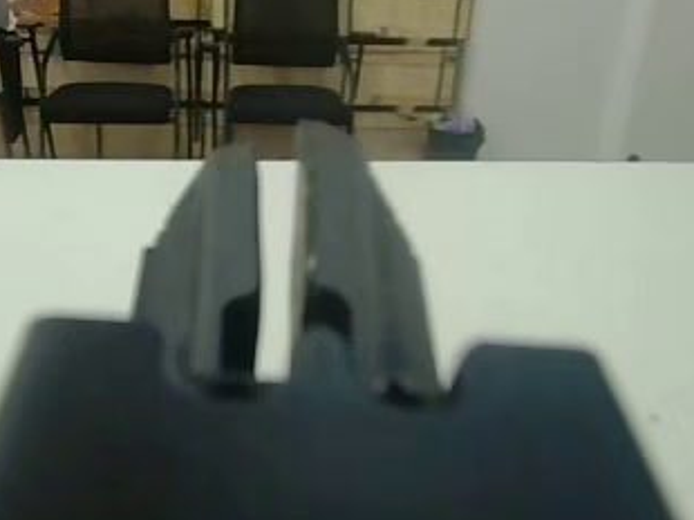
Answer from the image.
Please tell me the depth of point <451, 144> as seen from the camera.
Options: 2.900 m | 5.763 m | 1.459 m

2.900 m

nearer the camera? point <5, 467> or point <397, 191>
Options: point <397, 191> | point <5, 467>

point <5, 467>

Say which is nearer to the lens: point <169, 12> or point <392, 377>.
Options: point <169, 12> | point <392, 377>

point <392, 377>

